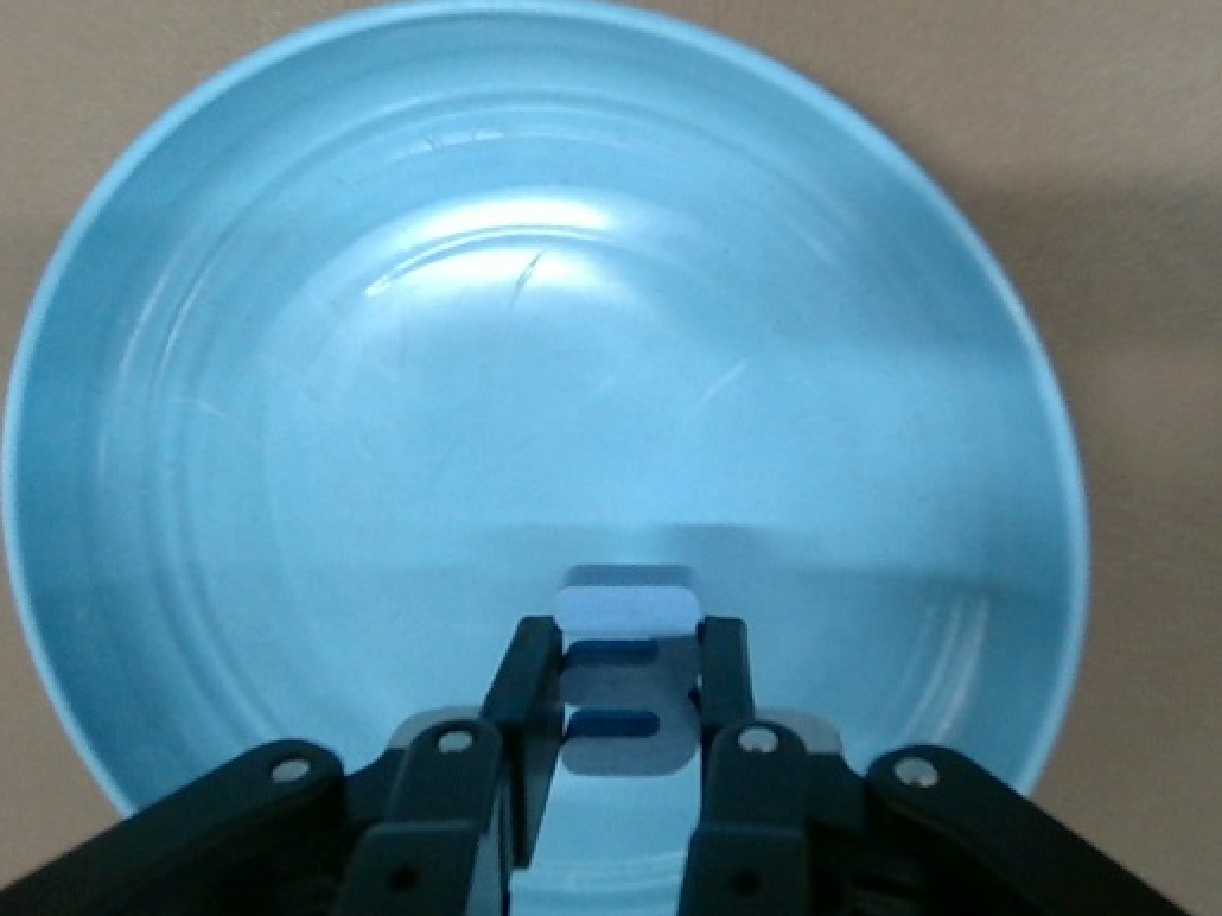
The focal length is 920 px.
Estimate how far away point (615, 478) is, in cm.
18.5
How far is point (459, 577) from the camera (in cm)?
19.3
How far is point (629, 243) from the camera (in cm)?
17.6
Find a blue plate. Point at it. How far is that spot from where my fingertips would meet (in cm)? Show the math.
Where the fingertips would meet: at (628, 706), depth ≈ 16.4 cm
Blue plate: at (480, 295), depth ≈ 18.1 cm
Ahead = object depth − fingertip depth = 18.1 − 16.4 = 1.7 cm
Right of the fingertips ≈ -3.0 cm
Down from the fingertips ≈ -7.5 cm
Total distance = √(ahead² + right² + down²) = √(1.7² + (-3.0)² + (-7.5)²) = 8.3 cm
